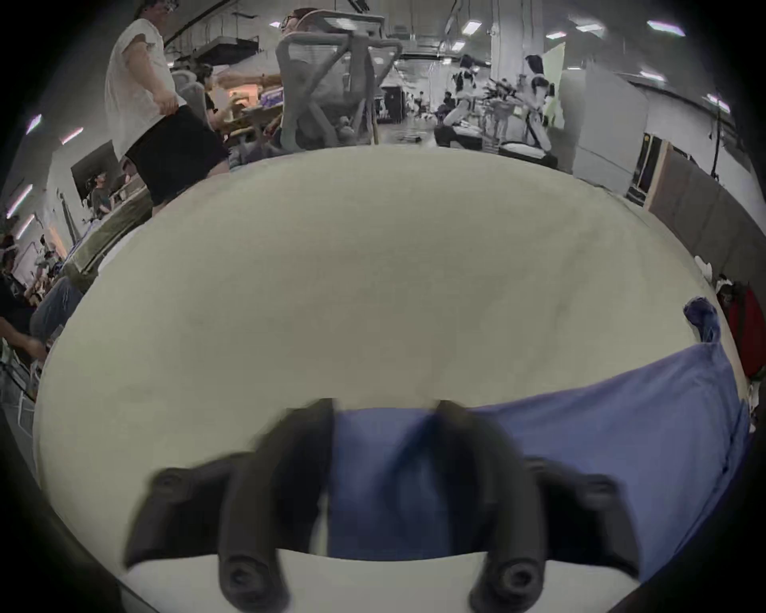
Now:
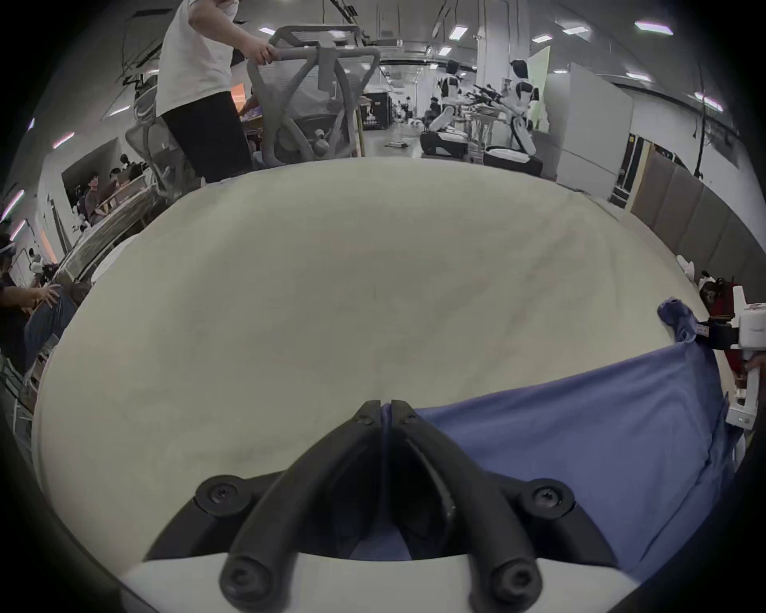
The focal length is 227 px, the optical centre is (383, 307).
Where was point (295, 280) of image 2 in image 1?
[318, 267]
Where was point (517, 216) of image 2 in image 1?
[548, 208]
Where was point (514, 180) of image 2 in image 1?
[538, 173]
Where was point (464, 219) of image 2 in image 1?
[497, 208]
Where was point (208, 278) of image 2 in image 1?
[217, 265]
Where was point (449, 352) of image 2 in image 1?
[501, 352]
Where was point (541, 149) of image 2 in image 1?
[556, 145]
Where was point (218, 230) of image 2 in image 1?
[230, 217]
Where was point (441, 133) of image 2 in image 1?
[455, 127]
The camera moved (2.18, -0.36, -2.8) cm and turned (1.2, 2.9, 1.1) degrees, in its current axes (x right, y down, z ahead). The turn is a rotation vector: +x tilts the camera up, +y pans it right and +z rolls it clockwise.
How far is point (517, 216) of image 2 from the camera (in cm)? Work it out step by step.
In image 1: (548, 208)
Lens distortion: too large to triangulate
Depth by eye ≈ 34.4 cm
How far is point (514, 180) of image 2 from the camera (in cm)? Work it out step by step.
In image 1: (538, 173)
Lens distortion: too large to triangulate
Depth by eye ≈ 52.4 cm
